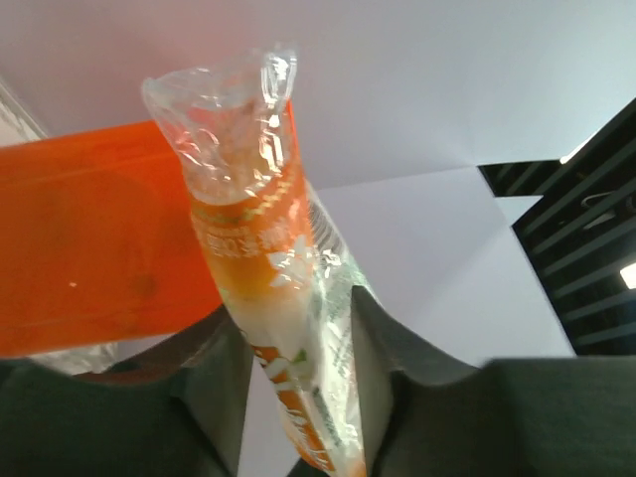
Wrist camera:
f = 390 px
**What's the depth of point (225, 229) in this frame, in inches?**
3.6 inches.

**Judging from the image, how far is point (385, 331) from point (197, 348), in inches?**
1.8 inches.

**Is point (493, 97) more distant from the camera than 10 inches? Write 1 for yes and 0 for no.**
1

**Point (463, 301) further away than point (197, 348)? Write 1 for yes and 0 for no.**
1

